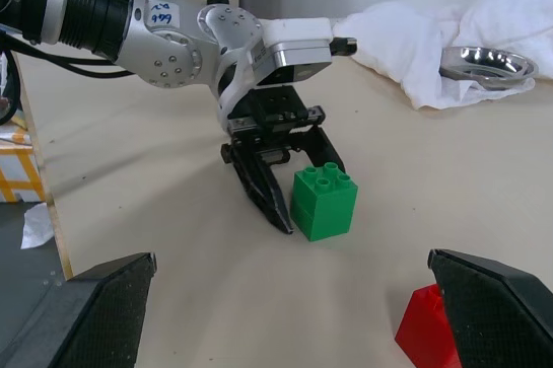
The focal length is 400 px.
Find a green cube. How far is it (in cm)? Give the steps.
Position in the image: (324, 200)
Opposite edges: (319, 239), (329, 162)
Apparent size = √((329 − 319)² + (239 − 162)²) = 78 px
True size ≈ 5.4 cm
Distance = focal length × true size / apparent size = 400 × 5.4 / 78 = 27.7 cm
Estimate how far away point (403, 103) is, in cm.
51.6
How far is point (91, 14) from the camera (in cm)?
27.0
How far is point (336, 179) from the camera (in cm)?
26.6
